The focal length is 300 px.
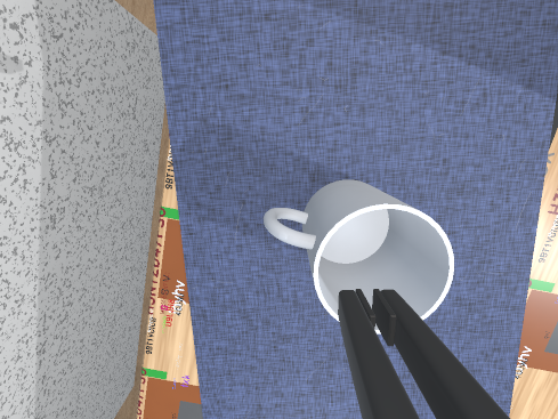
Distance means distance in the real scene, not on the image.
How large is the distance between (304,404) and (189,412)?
0.432 feet

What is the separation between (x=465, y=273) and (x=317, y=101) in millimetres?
225

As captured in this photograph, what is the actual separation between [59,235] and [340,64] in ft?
2.333

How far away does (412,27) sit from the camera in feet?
0.823

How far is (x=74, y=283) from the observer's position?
0.763 meters

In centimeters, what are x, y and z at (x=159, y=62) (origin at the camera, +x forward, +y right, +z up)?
(97.8, -39.8, 48.9)

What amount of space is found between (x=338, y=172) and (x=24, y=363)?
79.3cm

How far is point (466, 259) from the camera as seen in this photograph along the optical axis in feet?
0.977

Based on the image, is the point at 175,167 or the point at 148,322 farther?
the point at 148,322

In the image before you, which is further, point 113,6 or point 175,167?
point 113,6

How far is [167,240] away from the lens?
29.8 cm

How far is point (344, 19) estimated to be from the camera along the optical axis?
0.250m

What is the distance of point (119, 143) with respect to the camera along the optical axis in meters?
0.836

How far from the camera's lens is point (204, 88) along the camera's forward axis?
0.264m

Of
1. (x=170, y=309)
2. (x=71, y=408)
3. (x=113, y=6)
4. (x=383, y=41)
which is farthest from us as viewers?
(x=71, y=408)

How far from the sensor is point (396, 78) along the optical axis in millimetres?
260

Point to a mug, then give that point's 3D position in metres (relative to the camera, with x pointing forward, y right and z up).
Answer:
(369, 246), at (0.291, 0.088, -0.036)

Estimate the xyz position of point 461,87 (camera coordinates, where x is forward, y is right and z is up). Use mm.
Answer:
(261, 160, 108)
